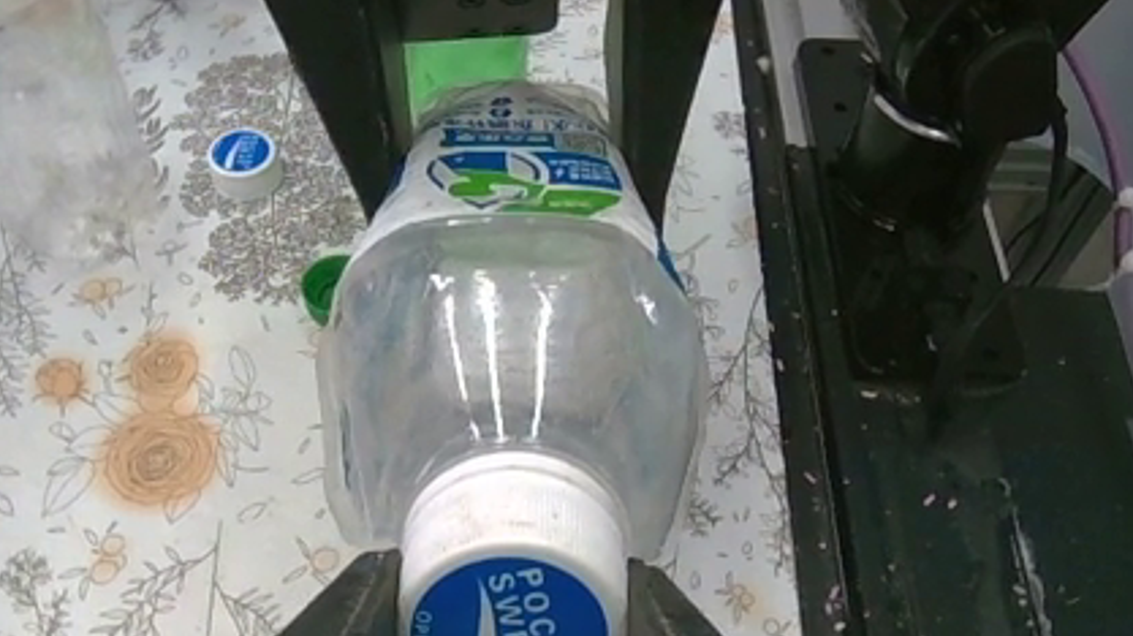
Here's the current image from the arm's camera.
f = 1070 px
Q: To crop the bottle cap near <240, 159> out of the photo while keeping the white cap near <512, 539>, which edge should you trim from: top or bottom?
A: Top.
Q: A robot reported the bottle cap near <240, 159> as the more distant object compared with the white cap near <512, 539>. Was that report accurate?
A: Yes.
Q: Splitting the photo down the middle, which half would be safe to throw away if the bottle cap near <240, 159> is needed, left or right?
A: Right.
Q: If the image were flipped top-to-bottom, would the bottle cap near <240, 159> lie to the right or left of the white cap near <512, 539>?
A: Left.
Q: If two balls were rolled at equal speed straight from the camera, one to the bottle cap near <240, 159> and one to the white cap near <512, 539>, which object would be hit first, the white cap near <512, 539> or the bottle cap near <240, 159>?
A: The white cap.
